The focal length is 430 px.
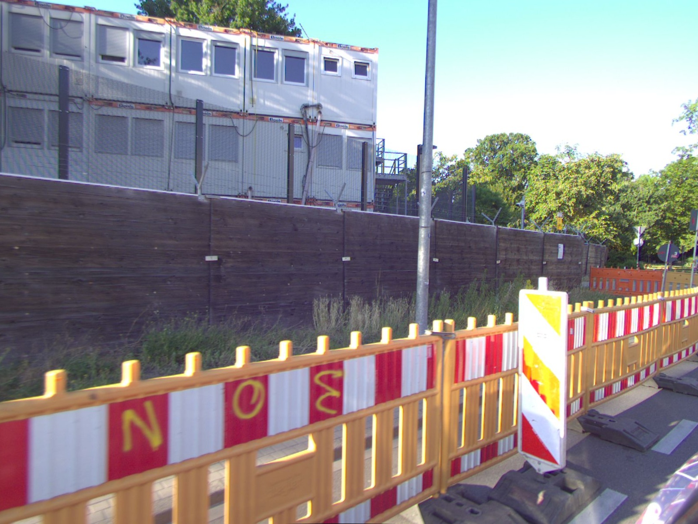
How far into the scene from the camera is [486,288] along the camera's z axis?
32.9 ft

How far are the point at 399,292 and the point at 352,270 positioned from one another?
1.27 meters

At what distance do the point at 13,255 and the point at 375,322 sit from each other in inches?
202

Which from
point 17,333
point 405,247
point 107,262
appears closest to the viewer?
point 17,333

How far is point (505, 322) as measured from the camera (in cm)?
841

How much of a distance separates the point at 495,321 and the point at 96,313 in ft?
21.5

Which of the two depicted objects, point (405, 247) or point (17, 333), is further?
point (405, 247)

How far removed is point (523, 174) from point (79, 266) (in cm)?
8114

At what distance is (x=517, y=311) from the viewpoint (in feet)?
29.4

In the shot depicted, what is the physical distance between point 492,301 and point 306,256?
13.5 feet

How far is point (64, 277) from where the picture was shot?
4915mm

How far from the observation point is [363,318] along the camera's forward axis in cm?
757

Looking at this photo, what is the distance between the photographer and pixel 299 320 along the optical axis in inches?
277

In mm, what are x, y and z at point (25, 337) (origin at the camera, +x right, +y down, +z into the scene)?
(-3526, 795, 4673)

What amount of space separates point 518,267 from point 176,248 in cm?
886

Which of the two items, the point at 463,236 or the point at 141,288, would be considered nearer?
the point at 141,288

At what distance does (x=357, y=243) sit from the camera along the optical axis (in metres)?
7.82

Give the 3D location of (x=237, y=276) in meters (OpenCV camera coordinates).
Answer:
(-1.63, 0.21, 6.32)

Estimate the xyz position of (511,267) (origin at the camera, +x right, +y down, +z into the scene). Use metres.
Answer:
(4.19, 0.14, 11.27)

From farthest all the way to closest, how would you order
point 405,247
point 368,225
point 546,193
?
point 546,193 > point 405,247 > point 368,225

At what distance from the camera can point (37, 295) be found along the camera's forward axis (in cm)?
475

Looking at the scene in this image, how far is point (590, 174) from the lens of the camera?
2918 cm

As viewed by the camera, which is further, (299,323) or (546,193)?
(546,193)
